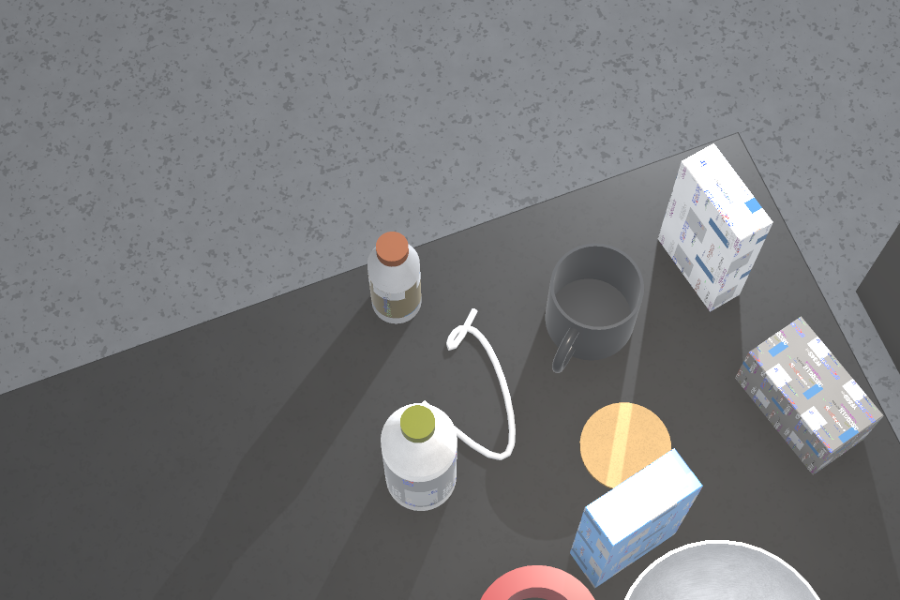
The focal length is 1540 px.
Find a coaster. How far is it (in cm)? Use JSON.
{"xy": [622, 442], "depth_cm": 147.4}
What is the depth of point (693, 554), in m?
1.381
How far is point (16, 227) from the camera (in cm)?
241.7
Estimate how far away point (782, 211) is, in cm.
242.9
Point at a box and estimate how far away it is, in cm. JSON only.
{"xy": [634, 517], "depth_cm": 127.4}
